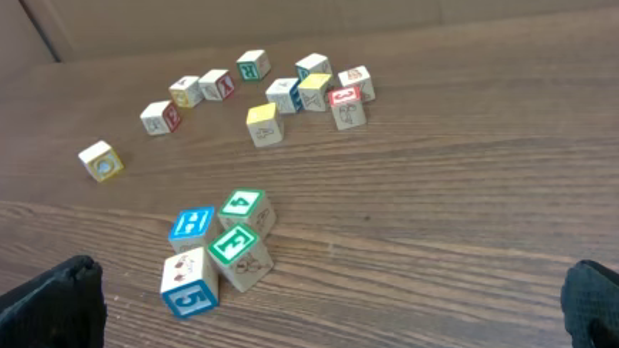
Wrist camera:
width of the blue-faced cube near 191,277 (centimeters)	4
estimated depth of the blue-faced cube near 191,277 (centimeters)	31
the green-framed picture cube near 248,206 z distance from camera (centimeters)	35
